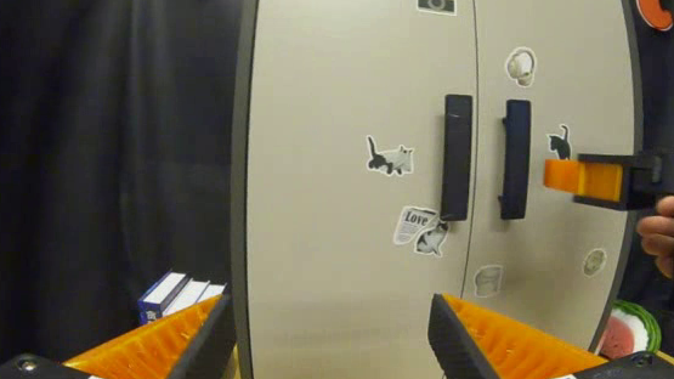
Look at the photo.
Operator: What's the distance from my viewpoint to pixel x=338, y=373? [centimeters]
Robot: I'd say 45.6 centimeters.
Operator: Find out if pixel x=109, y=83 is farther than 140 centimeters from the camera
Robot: no
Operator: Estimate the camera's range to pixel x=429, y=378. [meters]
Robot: That's 0.472 meters.
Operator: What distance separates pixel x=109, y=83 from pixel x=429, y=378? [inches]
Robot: Close to 34.3 inches.
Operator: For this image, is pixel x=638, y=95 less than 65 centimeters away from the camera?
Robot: yes
